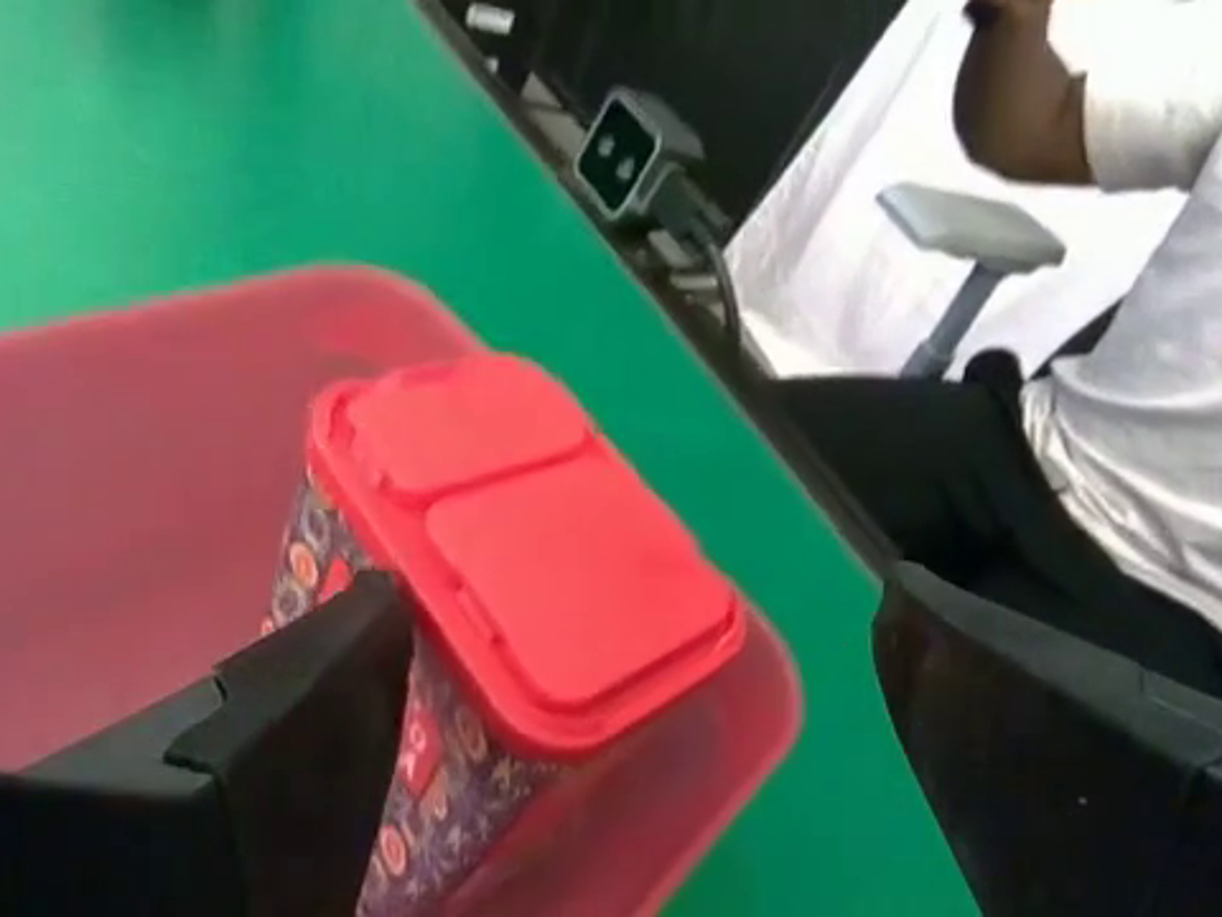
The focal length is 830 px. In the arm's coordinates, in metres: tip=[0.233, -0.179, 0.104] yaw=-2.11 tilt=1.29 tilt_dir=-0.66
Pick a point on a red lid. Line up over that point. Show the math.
Red lid: pixel (505, 551)
Going straight down, the gripper lands at: (641, 612)
Offset right in the image: about -0.019 m
Offset up in the image: about 0.005 m
Image right, in the arm's axes = (cos(yaw), sin(yaw)) = (cos(-2.11), sin(-2.11)) = (-0.513, -0.858)
Image up, in the arm's axes = (-sin(yaw), cos(yaw)) = (0.858, -0.513)
Move = offset right * image right + offset up * image up = -0.019 * (-0.513, -0.858) + 0.005 * (0.858, -0.513) = (0.014, 0.014) m
Target = tip + move = (0.233, -0.179) + (0.014, 0.014) = (0.247, -0.165) m
Length of the move = sqrt(0.014^2 + 0.014^2) = 0.01980 m
Lined up before moving (within 0.02 m)? 0.01980 < 0.02, so yes
